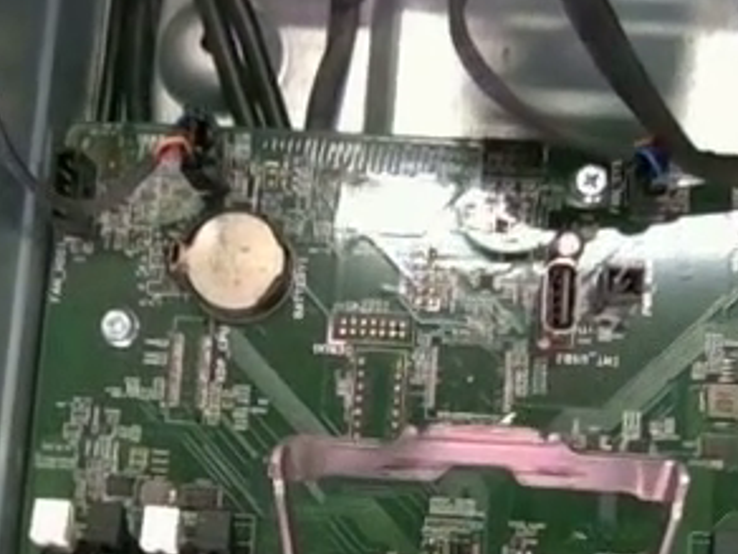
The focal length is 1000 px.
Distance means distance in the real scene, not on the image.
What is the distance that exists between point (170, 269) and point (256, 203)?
0.076 feet

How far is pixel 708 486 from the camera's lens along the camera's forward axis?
191 mm

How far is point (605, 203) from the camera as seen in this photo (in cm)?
20.8

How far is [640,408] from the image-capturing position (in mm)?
196

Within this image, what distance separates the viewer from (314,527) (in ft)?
0.645

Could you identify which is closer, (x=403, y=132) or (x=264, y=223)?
(x=264, y=223)

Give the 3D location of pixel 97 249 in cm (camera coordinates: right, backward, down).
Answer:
(-5.6, -21.5, -0.5)

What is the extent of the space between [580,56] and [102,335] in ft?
0.397

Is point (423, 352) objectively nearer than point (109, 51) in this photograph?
Yes

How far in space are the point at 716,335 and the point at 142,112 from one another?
0.135m

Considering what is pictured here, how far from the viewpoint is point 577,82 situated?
9.00 inches

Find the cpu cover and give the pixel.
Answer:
[476,464]

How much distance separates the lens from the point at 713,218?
205mm

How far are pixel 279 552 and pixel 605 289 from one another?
0.276 ft

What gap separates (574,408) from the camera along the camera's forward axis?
198mm

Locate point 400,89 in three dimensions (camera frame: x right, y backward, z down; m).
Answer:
(0.008, -0.233, -0.041)

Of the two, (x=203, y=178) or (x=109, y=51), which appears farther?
(x=109, y=51)

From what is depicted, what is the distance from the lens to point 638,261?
20.3 cm
